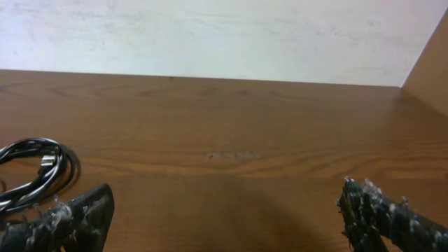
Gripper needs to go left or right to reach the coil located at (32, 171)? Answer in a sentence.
Aligning the TCP with the coil located at (32, 171) requires a shift to the left.

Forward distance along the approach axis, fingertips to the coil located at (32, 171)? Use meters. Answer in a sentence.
In the gripper's forward direction, the gap from the tips to the coil located at (32, 171) measures 0.173m.

